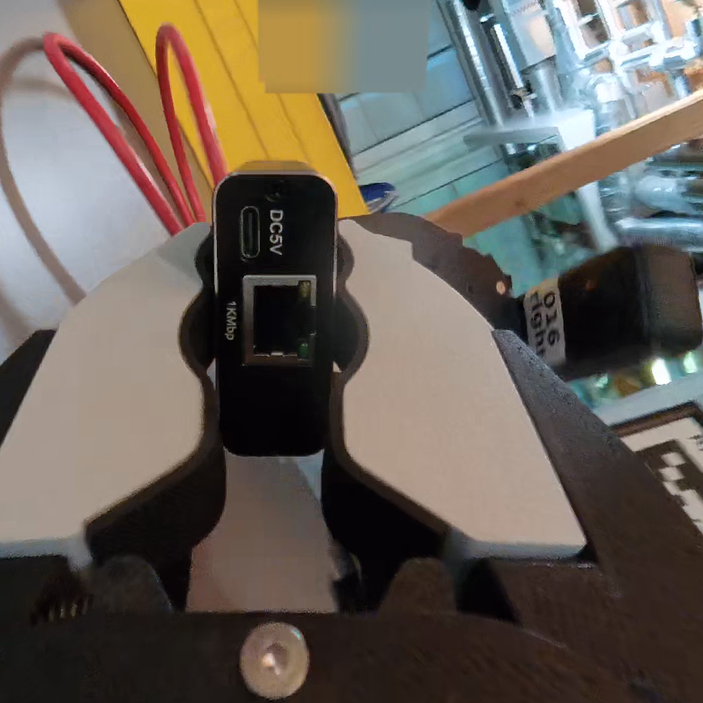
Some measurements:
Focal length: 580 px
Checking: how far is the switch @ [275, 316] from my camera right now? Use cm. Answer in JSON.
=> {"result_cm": 10.2}
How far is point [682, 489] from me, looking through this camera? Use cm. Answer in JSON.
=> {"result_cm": 96.7}
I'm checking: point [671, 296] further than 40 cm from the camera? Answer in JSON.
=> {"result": false}
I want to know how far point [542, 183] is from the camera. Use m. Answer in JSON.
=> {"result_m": 2.951}
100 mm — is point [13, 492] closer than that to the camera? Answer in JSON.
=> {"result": true}
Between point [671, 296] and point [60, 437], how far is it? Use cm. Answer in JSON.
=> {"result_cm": 20.4}
